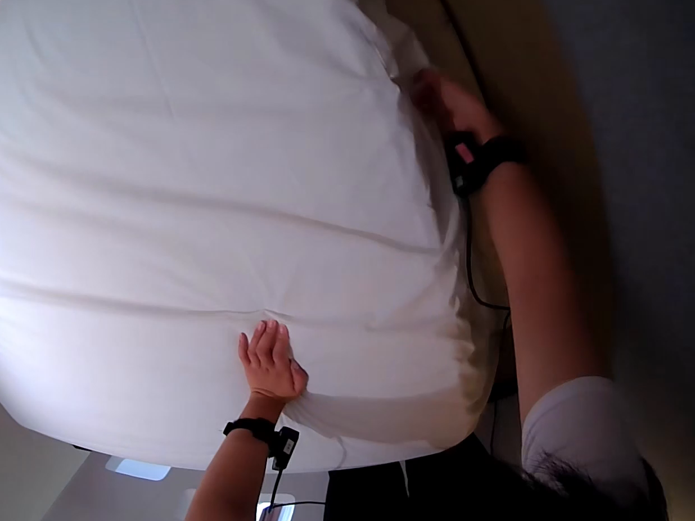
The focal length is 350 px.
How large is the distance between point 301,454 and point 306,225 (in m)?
0.431

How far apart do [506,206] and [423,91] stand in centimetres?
20.0

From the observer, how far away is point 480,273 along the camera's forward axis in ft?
1.402

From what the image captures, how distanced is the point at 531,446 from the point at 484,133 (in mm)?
331

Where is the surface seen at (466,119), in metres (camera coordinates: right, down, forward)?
(0.149, -0.171, 0.384)

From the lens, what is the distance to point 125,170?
1.276 ft

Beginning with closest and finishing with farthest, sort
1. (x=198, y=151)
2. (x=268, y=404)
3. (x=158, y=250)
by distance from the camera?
(x=198, y=151), (x=158, y=250), (x=268, y=404)

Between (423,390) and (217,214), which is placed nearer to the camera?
(217,214)

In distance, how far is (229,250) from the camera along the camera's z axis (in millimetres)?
419

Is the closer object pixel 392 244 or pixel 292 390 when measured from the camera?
pixel 392 244

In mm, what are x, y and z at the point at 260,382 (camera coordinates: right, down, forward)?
(-133, 193, 503)

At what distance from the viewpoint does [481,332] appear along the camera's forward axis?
508 millimetres

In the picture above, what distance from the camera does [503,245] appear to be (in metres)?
0.332

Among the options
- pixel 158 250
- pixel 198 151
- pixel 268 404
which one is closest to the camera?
pixel 198 151

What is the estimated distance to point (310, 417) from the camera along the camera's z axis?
524mm

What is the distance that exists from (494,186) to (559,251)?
0.099 m

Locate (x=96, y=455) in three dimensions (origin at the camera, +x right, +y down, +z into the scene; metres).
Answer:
(-1.567, 1.305, 1.501)

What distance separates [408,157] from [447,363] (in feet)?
0.894

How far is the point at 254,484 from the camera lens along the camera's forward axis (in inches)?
14.59

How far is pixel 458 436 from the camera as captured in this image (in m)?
0.488

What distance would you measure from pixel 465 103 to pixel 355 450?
1.821ft

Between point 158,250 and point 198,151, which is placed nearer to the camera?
point 198,151

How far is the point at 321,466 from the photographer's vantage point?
55.6 cm
